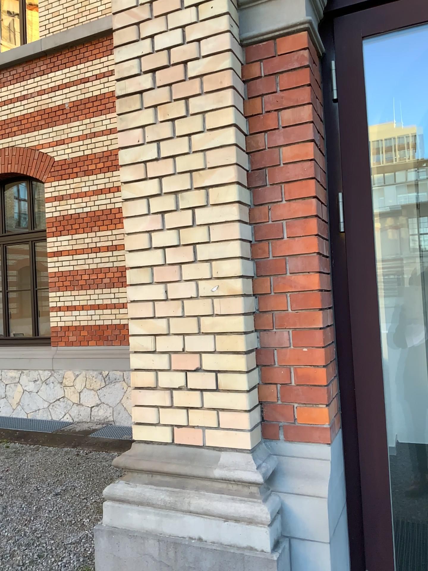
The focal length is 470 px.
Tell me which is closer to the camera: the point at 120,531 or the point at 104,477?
the point at 120,531

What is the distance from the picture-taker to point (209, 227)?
1.78 meters

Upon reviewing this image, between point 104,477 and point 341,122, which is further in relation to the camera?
point 104,477

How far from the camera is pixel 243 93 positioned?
186 cm

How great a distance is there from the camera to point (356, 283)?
6.30ft

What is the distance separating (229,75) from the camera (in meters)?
1.77

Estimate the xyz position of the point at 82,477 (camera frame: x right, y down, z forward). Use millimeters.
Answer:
(-1183, 1794, 4289)

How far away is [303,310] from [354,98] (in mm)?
897

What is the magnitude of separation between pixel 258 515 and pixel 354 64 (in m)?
1.77

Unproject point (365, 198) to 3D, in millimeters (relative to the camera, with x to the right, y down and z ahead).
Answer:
(621, -328, 1926)

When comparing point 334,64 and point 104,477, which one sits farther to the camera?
point 104,477

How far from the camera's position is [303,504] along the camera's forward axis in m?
1.68

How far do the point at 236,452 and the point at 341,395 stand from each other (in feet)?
1.63

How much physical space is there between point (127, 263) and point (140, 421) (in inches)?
25.1

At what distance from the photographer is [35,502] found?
385 centimetres

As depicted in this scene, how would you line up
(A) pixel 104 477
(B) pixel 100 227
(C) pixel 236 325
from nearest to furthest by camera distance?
(C) pixel 236 325 → (B) pixel 100 227 → (A) pixel 104 477

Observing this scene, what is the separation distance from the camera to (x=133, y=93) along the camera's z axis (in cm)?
192

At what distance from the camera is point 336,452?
1737 millimetres

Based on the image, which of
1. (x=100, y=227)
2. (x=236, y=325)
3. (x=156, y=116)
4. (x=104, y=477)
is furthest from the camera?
(x=104, y=477)

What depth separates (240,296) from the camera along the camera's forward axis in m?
1.79

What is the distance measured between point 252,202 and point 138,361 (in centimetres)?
78

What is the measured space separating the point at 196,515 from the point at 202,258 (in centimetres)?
93

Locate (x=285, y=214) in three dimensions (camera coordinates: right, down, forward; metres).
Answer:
(0.27, -0.25, 1.80)
